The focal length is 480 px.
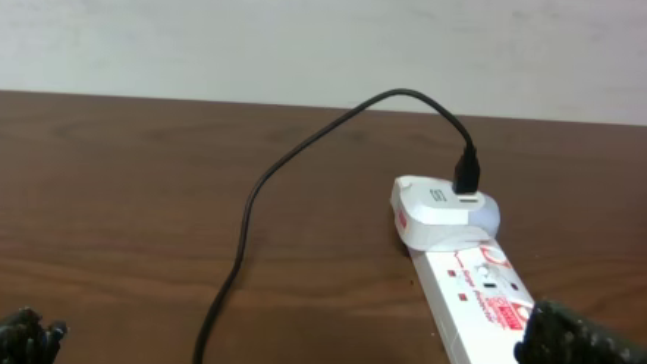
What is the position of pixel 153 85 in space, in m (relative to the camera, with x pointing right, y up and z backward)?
(-0.219, 0.123, -0.589)

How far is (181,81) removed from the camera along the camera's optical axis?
590 millimetres

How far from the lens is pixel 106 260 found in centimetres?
34.3

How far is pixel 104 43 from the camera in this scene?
55.5cm

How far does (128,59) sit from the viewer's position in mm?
569

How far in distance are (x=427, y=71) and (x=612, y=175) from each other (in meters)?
0.233

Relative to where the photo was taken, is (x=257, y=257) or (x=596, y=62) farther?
(x=596, y=62)

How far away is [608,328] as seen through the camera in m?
0.347

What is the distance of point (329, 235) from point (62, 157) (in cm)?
28.6

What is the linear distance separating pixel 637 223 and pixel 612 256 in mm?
70

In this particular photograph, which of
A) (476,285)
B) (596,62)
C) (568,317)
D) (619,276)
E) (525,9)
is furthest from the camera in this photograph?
(596,62)

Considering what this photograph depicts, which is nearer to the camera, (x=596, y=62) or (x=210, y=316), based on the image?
(x=210, y=316)

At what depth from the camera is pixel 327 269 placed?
14.38 inches

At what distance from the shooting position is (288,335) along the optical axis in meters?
0.308

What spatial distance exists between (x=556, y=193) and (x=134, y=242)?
15.92 inches

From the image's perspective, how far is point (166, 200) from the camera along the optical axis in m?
0.418

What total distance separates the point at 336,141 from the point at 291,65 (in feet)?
0.399

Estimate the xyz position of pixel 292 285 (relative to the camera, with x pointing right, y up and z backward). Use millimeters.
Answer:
(-23, -75, -347)

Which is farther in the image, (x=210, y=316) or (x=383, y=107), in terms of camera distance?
(x=383, y=107)

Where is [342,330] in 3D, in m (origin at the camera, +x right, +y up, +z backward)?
(0.012, -0.098, -0.317)

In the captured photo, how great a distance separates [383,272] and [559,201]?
0.221m

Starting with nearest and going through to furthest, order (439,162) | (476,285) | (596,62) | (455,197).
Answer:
(476,285) < (455,197) < (439,162) < (596,62)

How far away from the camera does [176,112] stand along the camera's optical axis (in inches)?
22.61
